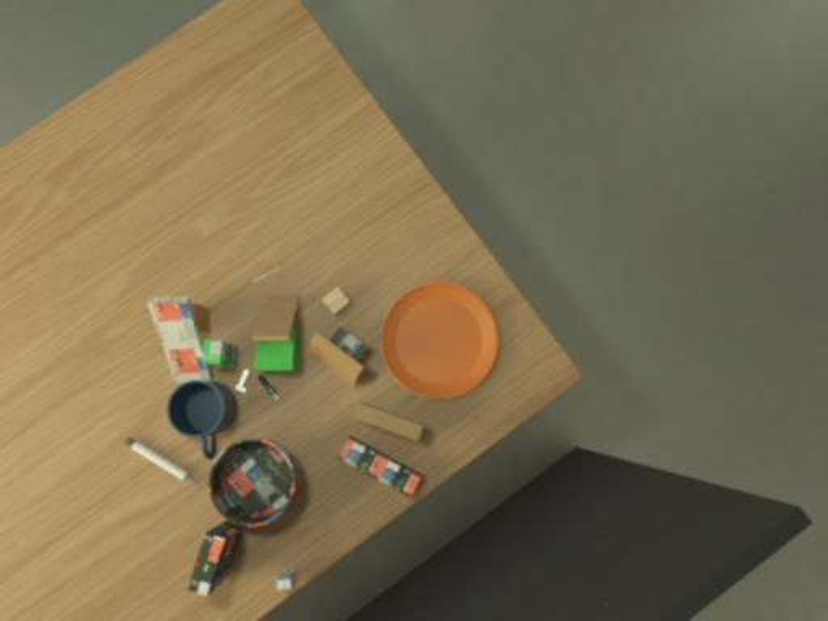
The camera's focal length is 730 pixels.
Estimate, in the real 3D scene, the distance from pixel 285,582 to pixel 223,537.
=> ~13 cm
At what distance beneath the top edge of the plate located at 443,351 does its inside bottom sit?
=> ~1 cm
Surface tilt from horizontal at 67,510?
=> ~0 deg
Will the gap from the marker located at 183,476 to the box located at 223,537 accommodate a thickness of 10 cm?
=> no
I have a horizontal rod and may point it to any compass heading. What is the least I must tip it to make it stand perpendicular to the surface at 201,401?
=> ~89 deg
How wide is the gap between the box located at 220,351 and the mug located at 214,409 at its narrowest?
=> ~3 cm
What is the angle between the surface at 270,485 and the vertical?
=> ~90 deg
